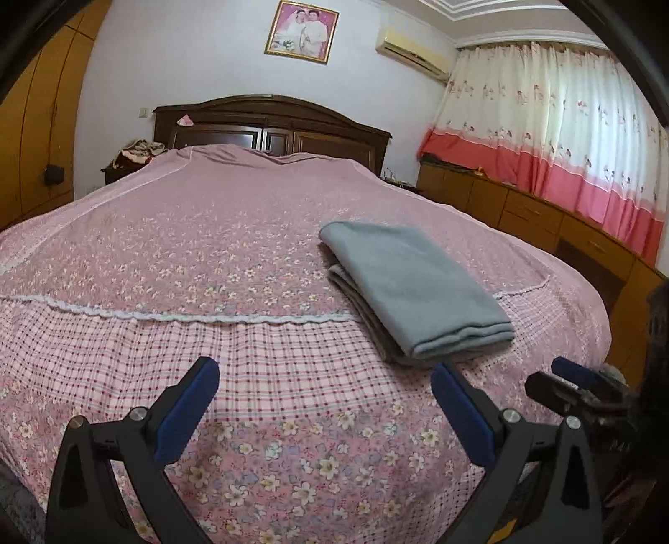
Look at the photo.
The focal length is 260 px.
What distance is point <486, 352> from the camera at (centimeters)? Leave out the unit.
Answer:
19.2
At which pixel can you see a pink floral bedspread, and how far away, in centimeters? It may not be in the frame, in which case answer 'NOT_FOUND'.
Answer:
<188, 251>, 27.2 centimetres
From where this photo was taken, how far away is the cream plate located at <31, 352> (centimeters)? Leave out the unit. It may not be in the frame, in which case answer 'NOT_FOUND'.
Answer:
NOT_FOUND
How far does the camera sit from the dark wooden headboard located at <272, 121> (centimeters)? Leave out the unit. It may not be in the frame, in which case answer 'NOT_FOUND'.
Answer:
198.6
